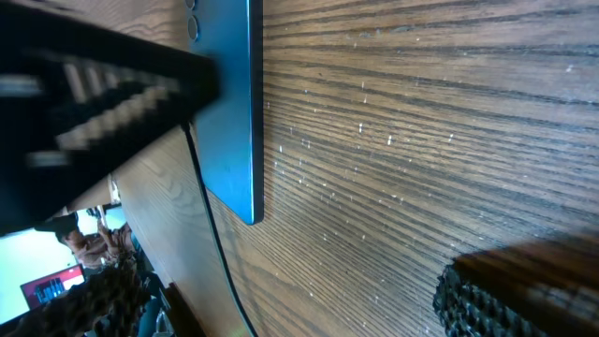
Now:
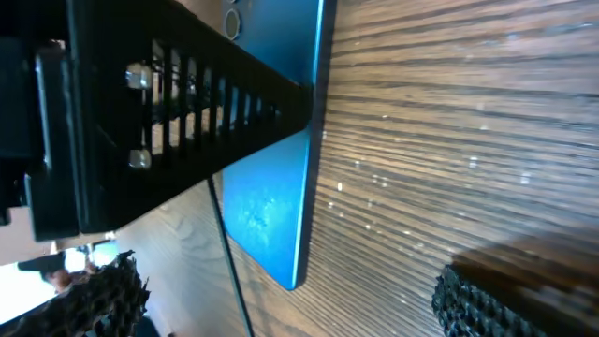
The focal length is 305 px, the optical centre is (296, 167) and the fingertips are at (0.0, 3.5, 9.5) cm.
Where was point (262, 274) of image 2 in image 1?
[232, 221]
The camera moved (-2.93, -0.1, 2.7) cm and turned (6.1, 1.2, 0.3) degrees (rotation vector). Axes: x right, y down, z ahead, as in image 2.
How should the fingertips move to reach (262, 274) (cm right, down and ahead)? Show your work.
In image 1: (232, 221)
Lens distortion: small
Without the rotation = (232, 221) rotated by (-6.1, -1.2, -0.3) degrees = (224, 256)
Disparity in x = 224 - 262 = -38 px
Pixels from centre = 224 - 296 = -72 px
Depth = (focal length · move right - pixels from centre · move ahead) / disparity = (305 · (-2.93) - (-72) · 2.7) / (-38) = (-893.65 - (-194.4)) / (-38) = -699.25 / (-38) = 18.4 cm
Right of the camera = (x - centre x) · depth / focal length = (262 - 296) · 18.4 / 305 = -2.1 cm
Down from the camera = (y - centre y) · depth / focal length = (274 - 167) · 18.4 / 305 = 6.5 cm
From the fingertips = (right, down, depth) - fingertips = (-2.1, 6.5, 18.4) - (0.0, 3.5, 9.5) = (-2.1, 3.0, 8.9) cm
Between the fingers? no
